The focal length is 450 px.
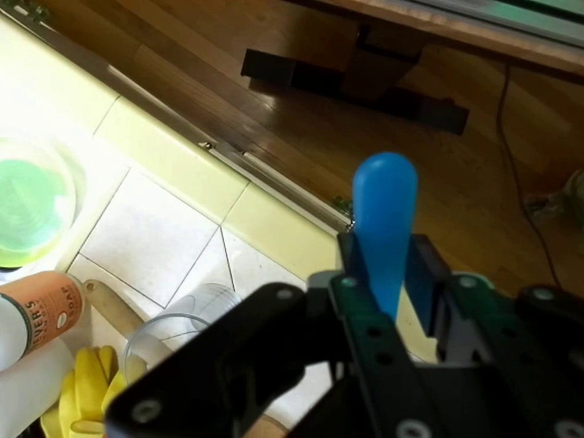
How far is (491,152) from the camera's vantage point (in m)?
1.314

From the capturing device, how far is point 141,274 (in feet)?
1.567

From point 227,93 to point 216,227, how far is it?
0.968 meters

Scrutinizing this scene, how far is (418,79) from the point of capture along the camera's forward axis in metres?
1.304

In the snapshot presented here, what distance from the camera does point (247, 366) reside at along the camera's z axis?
0.327 ft

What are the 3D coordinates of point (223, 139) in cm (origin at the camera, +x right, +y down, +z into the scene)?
(-20.8, -24.4, 136.3)

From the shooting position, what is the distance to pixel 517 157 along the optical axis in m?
1.311

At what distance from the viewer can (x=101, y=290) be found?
47.3 cm

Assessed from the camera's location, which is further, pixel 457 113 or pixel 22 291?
pixel 457 113

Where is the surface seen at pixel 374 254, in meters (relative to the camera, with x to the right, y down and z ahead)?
(0.030, 0.013, 0.164)

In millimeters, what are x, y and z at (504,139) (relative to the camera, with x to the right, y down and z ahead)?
(625, -236, 1308)

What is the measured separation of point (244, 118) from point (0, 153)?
0.830 meters

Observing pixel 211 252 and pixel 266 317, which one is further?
pixel 211 252

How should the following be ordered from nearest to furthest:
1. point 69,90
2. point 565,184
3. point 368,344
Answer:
1. point 368,344
2. point 69,90
3. point 565,184

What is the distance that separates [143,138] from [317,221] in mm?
197

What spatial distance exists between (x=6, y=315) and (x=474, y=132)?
1264 millimetres

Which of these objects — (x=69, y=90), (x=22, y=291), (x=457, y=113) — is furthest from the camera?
(x=457, y=113)

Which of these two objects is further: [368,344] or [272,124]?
[272,124]

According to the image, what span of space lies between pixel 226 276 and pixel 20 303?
0.607 ft

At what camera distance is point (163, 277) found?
477 mm

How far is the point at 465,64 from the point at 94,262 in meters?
1.190

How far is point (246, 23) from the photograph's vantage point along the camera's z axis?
1322 mm

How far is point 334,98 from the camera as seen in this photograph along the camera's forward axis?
1212mm
